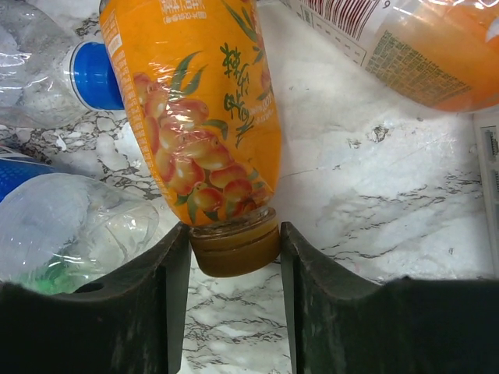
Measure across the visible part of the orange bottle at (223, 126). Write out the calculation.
True size ≈ 5.4 cm
Edges: (139, 143), (276, 116)
Apparent size = √((276 − 139)² + (143 − 116)²) = 140 px
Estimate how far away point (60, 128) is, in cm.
18.6
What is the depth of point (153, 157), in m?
0.11
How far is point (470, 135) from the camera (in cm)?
13.3
